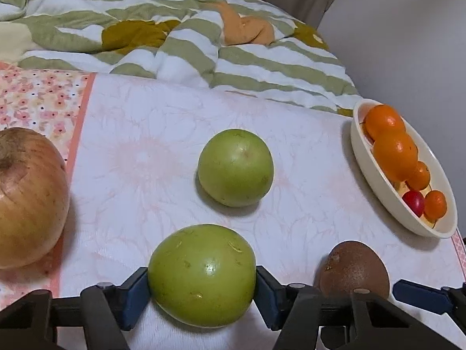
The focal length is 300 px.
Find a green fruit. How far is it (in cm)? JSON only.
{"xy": [201, 271], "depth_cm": 12.5}
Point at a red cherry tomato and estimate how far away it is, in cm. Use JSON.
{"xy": [414, 198], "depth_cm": 25.3}
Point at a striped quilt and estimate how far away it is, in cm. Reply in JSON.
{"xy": [91, 12], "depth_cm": 56.1}
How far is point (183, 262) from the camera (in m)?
0.13
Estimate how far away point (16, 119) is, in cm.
18.6
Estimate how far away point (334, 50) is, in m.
1.06
